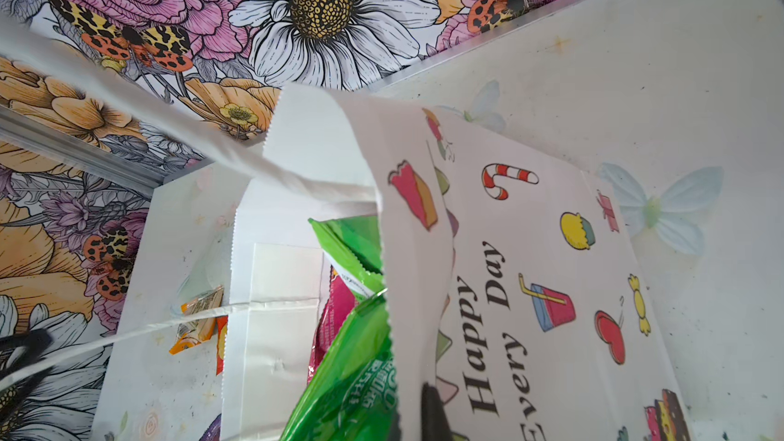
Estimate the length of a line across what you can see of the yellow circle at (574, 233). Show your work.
Real size ≈ 2.4 cm
Opposite edges: (567, 212), (580, 249)
Apparent size = √((580 − 567)² + (249 − 212)²) = 39 px
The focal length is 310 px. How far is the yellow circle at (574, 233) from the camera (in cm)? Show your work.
Distance = focal length × real size ÷ apparent size = 310 × 2.4 ÷ 39 = 19.1 cm
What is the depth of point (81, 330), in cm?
62.0
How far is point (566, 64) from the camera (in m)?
0.398
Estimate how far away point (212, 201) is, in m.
0.630
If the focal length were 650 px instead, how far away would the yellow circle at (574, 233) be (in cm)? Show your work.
Distance = focal length × real size ÷ apparent size = 650 × 2.4 ÷ 39 = 40.0 cm
